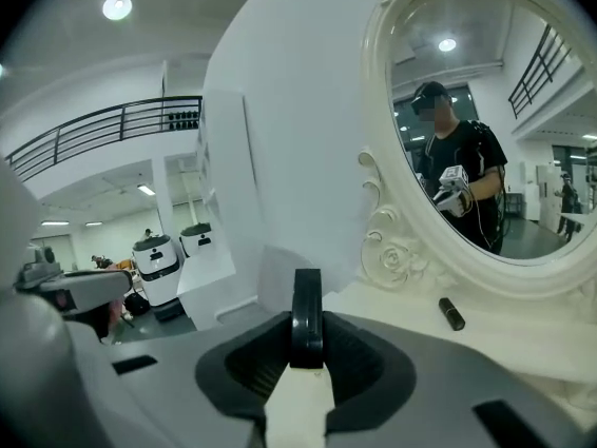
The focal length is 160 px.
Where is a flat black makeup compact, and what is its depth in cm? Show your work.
Location: (308, 316)
Edge pixels: (291, 319), (323, 319)
Span in the image = 323 - 291 = 32 px
Physical span ≈ 2.0 cm
Depth = focal length · physical span / span in the image = 160 · 2.0 / 32 = 10.0 cm
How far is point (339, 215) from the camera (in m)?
0.499
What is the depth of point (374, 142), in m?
0.269
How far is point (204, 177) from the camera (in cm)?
118.5
